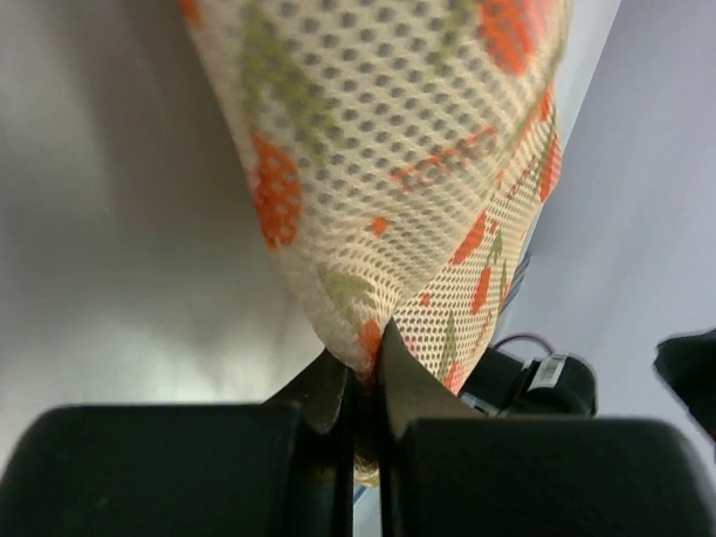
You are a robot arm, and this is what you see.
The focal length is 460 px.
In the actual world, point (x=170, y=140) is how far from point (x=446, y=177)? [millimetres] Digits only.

59

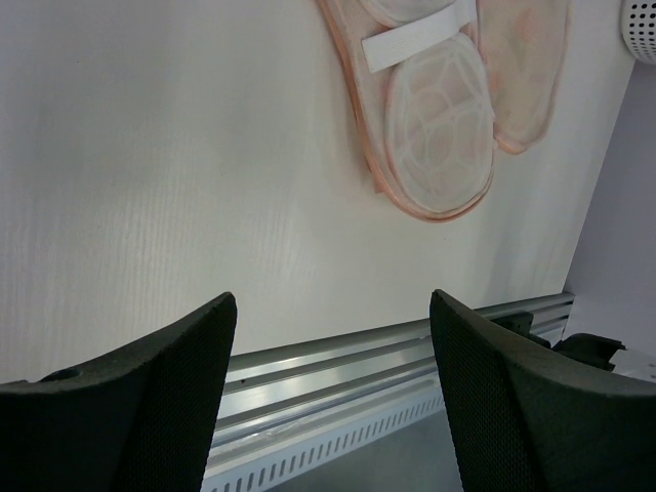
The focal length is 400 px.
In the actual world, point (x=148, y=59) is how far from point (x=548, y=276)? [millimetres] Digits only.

659

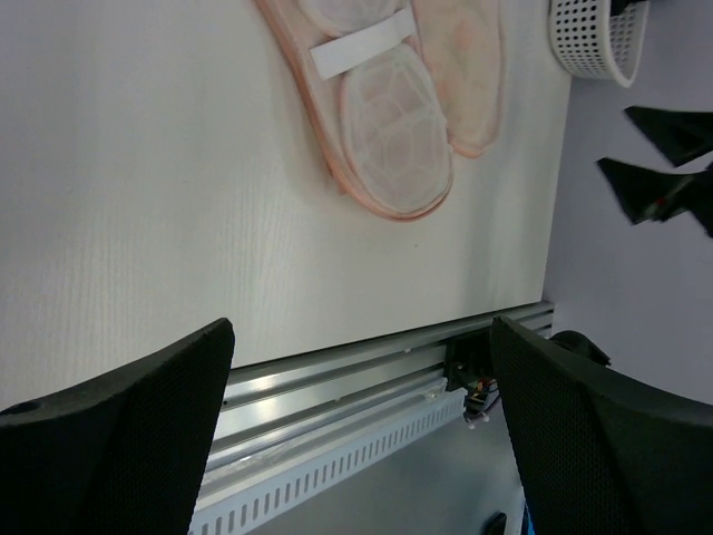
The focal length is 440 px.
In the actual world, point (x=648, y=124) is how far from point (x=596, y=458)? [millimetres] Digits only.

447

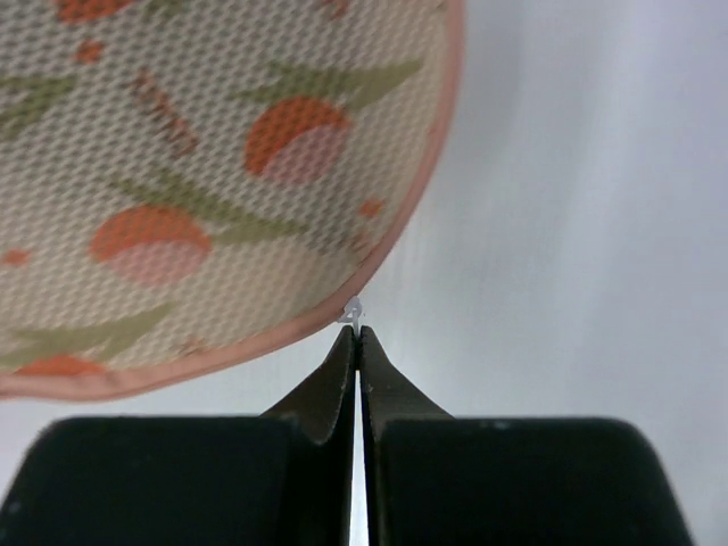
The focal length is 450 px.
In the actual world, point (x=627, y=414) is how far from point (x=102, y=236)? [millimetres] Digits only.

254

